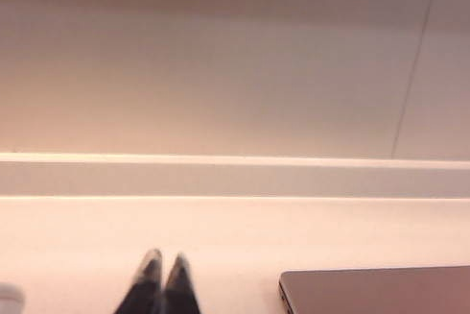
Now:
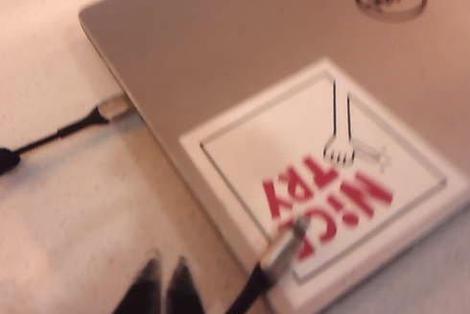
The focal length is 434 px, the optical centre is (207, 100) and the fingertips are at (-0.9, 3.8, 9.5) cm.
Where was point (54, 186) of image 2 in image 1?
out of view
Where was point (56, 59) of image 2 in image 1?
[252, 299]
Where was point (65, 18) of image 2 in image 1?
[262, 271]
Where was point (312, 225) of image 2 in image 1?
out of view
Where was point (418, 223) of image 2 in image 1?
out of view
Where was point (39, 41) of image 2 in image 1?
[242, 281]
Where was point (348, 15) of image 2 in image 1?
out of view
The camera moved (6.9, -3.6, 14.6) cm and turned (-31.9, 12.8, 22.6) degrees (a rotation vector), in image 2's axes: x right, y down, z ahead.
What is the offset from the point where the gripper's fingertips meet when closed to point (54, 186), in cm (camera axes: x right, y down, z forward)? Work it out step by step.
Same point in image 1: out of view, so can't triangulate
Depth ≈ 22.7 cm
Right of the camera = (x − centre x) × depth / focal length = (54 − 207) × 22.7 / 434 = -8.0 cm
Down from the camera = (y − centre y) × depth / focal length = (186 − 100) × 22.7 / 434 = 4.5 cm
From the fingertips = (right, down, depth) − fingertips = (-8.0, 4.5, 22.7) − (-0.9, 3.8, 9.5) = (-7.1, 0.7, 13.2) cm
Between the fingers? no
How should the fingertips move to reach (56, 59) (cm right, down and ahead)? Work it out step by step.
Same point in image 1: (252, 299)
Lens distortion: small
Corrected for the turn = (252, 299) rotated by (31.9, -12.8, -22.6) degrees = (176, 38)
Shift in x = 176 − 56 = 120 px
Pixels from centre = 176 − 207 = -31 px
Depth = (focal length × move right − pixels from centre × move ahead) / shift = (434 × 6.9 − (-31) × 14.6) / 120 = (2994.6 − (-452.6)) / 120 = 3447.2 / 120 = 28.7 cm
Right of the camera = (x − centre x) × depth / focal length = (56 − 207) × 28.7 / 434 = -10.0 cm
Down from the camera = (y − centre y) × depth / focal length = (59 − 100) × 28.7 / 434 = -2.7 cm
From the fingertips = (right, down, depth) − fingertips = (-10.0, -2.7, 28.7) − (-0.9, 3.8, 9.5) = (-9.1, -6.5, 19.2) cm
Between the fingers? no
